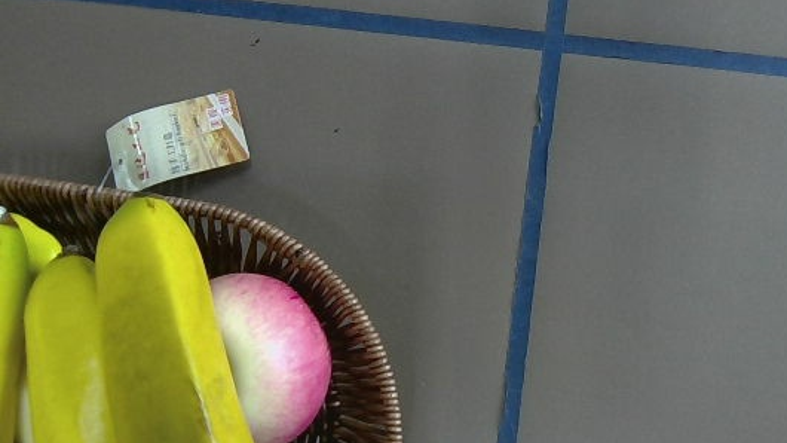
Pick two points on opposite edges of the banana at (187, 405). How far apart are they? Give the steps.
Physical size ≈ 4.4 cm
Opposite edges: (117, 432), (235, 388)
Size in pixels = √((235 − 117)² + (432 − 388)²) = 126 px
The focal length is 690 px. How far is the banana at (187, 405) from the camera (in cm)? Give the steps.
Depth = focal length × physical size ÷ size in pixels = 690 × 4.4 ÷ 126 = 24.1 cm
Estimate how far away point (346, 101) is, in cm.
36.9
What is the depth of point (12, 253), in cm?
28.1
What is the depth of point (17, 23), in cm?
37.4
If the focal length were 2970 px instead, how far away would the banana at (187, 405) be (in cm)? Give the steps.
Depth = focal length × physical size ÷ size in pixels = 2970 × 4.4 ÷ 126 = 103.7 cm
